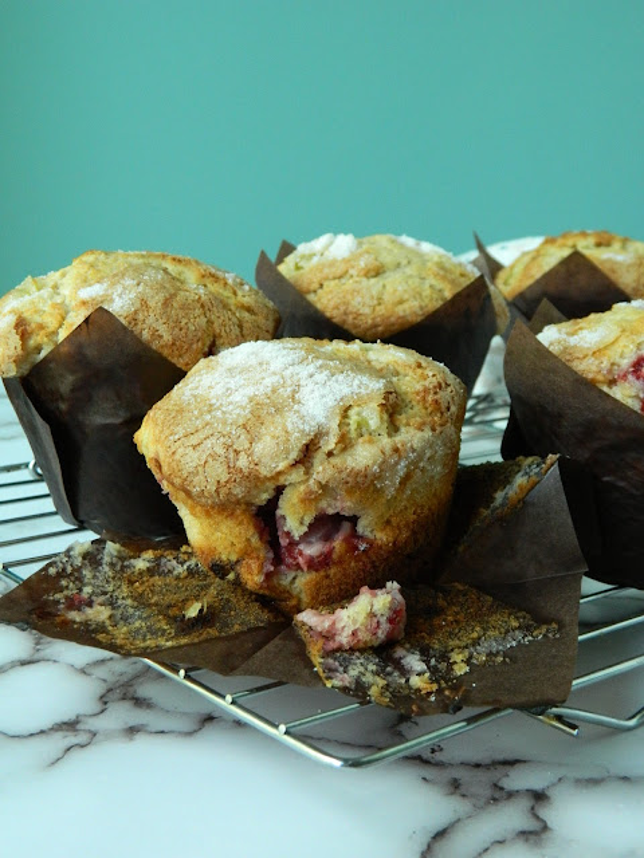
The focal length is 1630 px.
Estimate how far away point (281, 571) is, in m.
0.418
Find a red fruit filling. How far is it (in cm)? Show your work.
Location: (309, 540)
Opposite edges: (264, 540), (368, 540)
Size in pixels = 368 - 264 = 104 px
True size ~ 2.6 cm
Depth = focal length * true size / size in pixels = 1630 * 2.6 / 104 = 40.8 cm
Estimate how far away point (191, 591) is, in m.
0.419
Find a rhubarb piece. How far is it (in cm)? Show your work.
Location: (356, 621)
Opposite edges: (301, 634), (404, 609)
Size in pixels = sqrt((404 - 301)**2 + (634 - 609)**2) = 106 px
True size ~ 2.5 cm
Depth = focal length * true size / size in pixels = 1630 * 2.5 / 106 = 38.4 cm
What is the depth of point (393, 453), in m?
0.410
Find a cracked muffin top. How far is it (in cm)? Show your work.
Location: (374, 279)
Opposite edges: (281, 271), (474, 279)
Size in pixels = sqrt((474 - 281)**2 + (279 - 271)**2) = 193 px
True size ~ 6.6 cm
Depth = focal length * true size / size in pixels = 1630 * 6.6 / 193 = 55.7 cm
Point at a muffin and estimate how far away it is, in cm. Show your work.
Location: (310, 464)
Opposite edges: (149, 464), (455, 464)
Size in pixels = 455 - 149 = 306 px
True size ~ 7.8 cm
Depth = focal length * true size / size in pixels = 1630 * 7.8 / 306 = 41.5 cm
